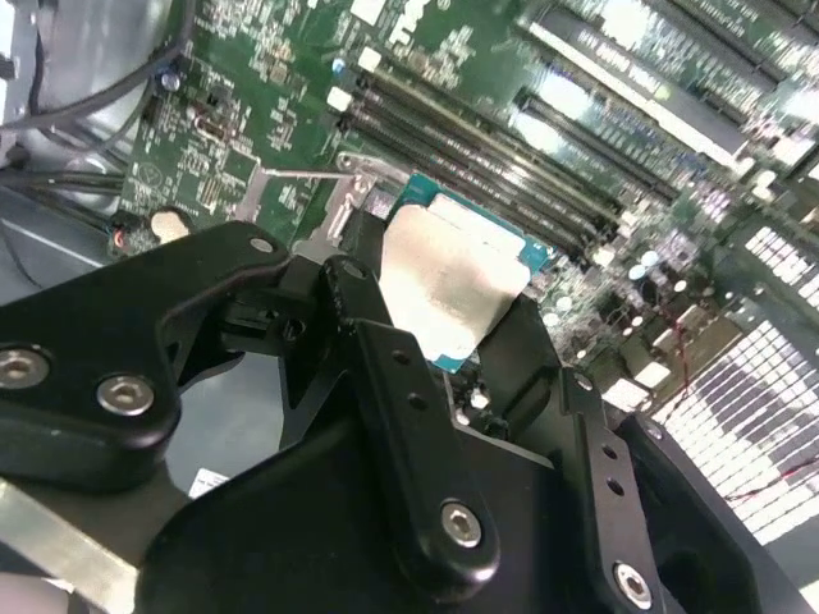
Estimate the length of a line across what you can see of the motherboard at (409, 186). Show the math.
True size ≈ 30.2 cm
Edge pixels: (126, 186), (788, 186)
Size in pixels = 788 - 126 = 662 px
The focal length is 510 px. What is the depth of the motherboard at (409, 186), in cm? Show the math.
Distance from the camera = focal length · true size / size in pixels = 510 · 30.2 / 662 = 23.3 cm
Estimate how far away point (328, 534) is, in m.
0.062
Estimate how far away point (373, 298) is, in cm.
10.4
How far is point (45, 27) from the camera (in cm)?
23.8
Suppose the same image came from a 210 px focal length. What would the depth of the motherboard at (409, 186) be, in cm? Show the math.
Distance from the camera = focal length · true size / size in pixels = 210 · 30.2 / 662 = 9.6 cm
